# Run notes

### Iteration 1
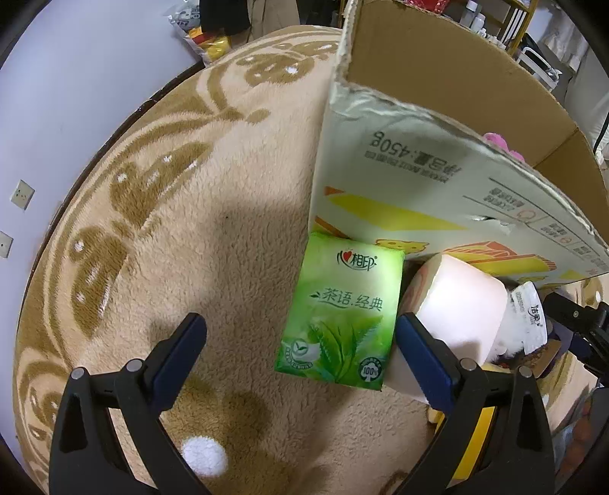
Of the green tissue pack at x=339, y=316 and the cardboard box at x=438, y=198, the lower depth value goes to the cardboard box.
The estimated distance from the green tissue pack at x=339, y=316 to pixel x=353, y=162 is 71 mm.
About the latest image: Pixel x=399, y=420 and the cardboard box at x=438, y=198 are 142 mm apart.

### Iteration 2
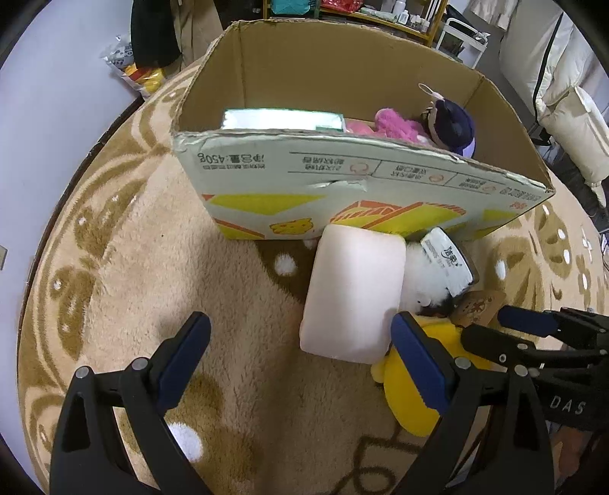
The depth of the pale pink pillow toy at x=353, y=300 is 123 mm.
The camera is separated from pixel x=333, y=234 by 136 mm.
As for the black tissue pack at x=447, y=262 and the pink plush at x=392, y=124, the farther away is the pink plush.
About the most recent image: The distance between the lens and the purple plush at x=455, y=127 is 133 mm.
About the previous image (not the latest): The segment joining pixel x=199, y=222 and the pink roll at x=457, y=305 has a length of 159 mm.
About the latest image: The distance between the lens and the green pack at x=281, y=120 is 91 mm.
